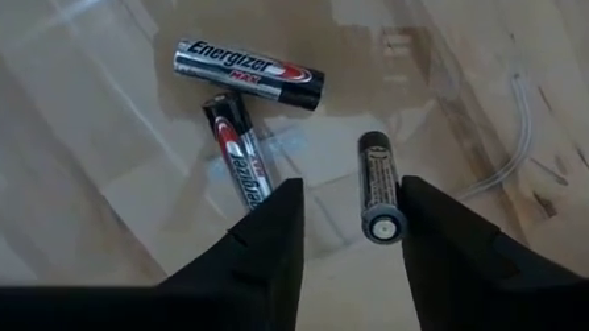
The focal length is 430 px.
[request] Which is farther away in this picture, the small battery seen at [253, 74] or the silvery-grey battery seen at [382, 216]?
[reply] The small battery is the farther one.
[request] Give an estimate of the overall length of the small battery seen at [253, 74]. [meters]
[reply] I'd put the small battery seen at [253, 74] at 0.048 m.
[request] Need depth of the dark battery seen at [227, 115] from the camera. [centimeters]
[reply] Roughly 15.0 cm.
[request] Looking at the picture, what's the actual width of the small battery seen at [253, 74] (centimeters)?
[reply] It's about 1.2 cm across.
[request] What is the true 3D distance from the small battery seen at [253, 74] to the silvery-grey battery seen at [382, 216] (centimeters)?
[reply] Just about 6.8 cm.
